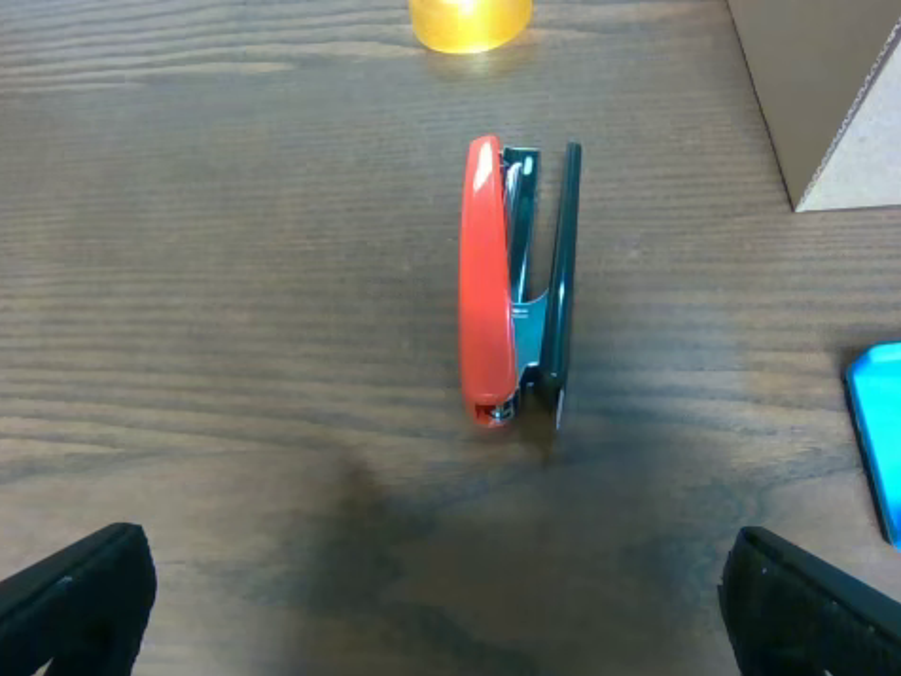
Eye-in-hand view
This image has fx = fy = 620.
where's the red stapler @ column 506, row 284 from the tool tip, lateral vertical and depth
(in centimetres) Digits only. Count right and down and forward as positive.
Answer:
[2.2, -0.9, 9.6]
